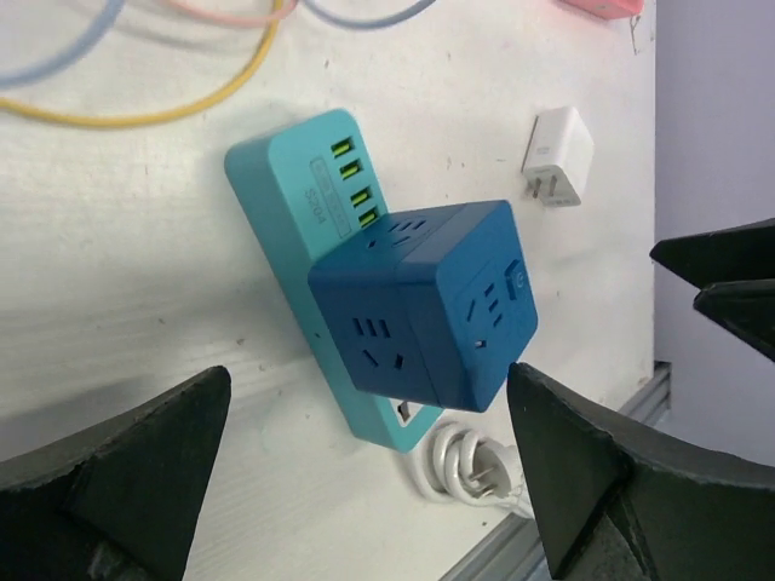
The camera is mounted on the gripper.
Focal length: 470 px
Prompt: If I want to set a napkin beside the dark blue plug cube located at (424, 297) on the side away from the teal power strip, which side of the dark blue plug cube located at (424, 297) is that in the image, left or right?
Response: Right.

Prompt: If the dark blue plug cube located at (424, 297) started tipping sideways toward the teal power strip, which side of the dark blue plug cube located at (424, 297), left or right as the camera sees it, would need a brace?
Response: Left.

